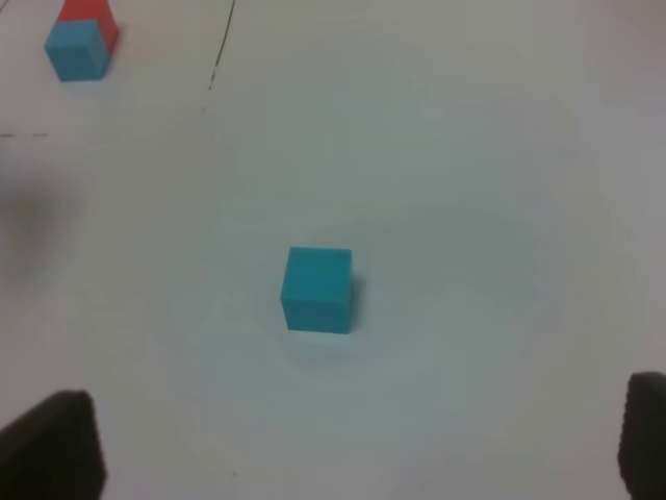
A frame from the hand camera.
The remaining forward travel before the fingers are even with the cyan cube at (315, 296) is 24 centimeters.
